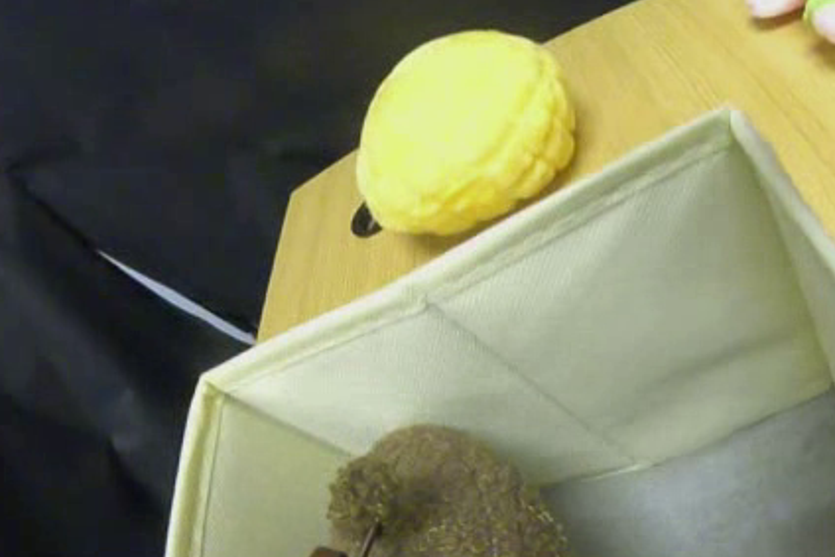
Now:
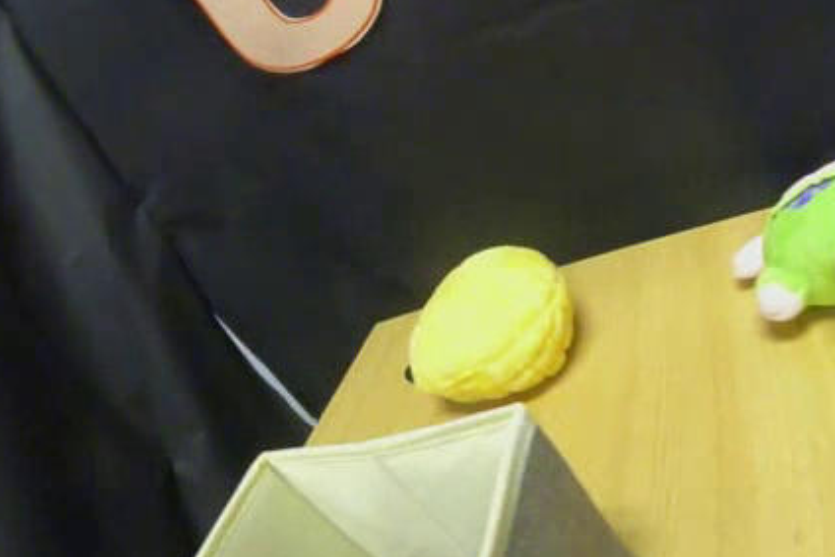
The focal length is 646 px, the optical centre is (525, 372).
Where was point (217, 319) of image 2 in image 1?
[102, 255]
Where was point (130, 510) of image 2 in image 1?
[82, 515]
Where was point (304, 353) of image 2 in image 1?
[211, 263]
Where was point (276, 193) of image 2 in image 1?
[126, 87]
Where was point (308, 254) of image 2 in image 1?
[182, 147]
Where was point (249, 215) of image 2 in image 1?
[101, 124]
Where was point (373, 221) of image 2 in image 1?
[250, 82]
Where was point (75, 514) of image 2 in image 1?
[27, 542]
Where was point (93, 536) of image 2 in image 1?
out of view
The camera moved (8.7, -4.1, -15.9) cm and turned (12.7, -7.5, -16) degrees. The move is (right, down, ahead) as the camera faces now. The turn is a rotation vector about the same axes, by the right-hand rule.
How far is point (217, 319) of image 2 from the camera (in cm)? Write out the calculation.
Match in image 1: (102, 255)
Lens distortion: too large to triangulate
Estimated depth ~ 103.3 cm
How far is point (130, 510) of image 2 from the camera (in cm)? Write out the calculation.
Match in image 1: (82, 515)
Lens distortion: too large to triangulate
Estimated depth ~ 81.0 cm
